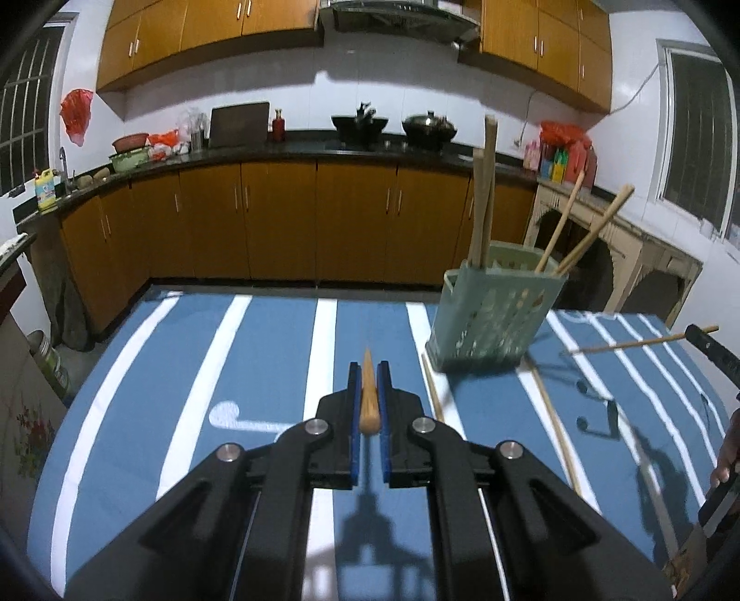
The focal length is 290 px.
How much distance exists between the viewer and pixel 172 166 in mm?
1107

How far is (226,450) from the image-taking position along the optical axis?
0.199 ft

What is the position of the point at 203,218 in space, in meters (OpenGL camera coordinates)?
(-0.891, 0.447, -1.297)

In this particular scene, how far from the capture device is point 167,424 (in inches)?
8.53

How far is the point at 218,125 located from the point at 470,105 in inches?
66.85

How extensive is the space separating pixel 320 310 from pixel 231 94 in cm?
189.8

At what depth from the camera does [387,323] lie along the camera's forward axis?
1.290ft

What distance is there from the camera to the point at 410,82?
4.665ft

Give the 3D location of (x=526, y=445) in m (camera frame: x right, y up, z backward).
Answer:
(0.166, -0.152, -0.239)

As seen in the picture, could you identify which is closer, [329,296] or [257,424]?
[257,424]

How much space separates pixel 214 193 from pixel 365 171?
2.549 feet

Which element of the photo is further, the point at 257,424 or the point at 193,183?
the point at 193,183

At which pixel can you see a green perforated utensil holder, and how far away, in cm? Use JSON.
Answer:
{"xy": [495, 309], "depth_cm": 27.2}

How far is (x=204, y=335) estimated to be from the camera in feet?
1.088

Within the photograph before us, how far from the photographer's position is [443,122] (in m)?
1.286

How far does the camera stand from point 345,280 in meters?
1.598

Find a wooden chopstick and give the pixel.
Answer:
(368, 397)

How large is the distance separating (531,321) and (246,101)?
201.3 cm
